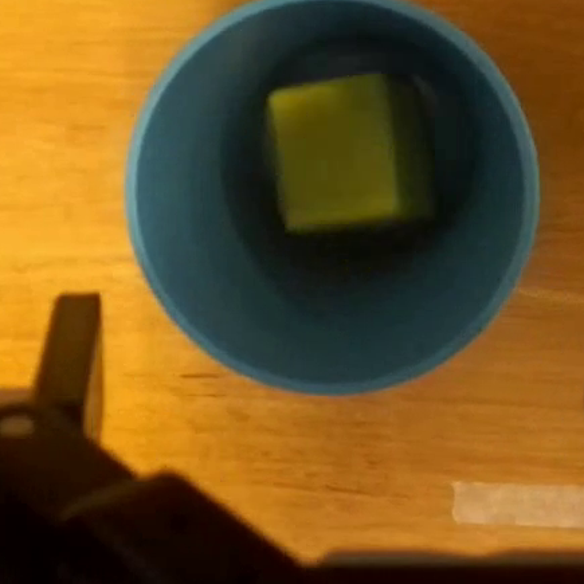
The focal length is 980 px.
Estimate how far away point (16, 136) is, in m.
0.29
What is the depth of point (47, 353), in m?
0.14
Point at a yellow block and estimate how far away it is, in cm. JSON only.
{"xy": [338, 156], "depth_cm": 23.2}
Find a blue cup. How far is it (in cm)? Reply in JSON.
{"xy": [177, 216], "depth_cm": 20.4}
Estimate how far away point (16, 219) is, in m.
0.29
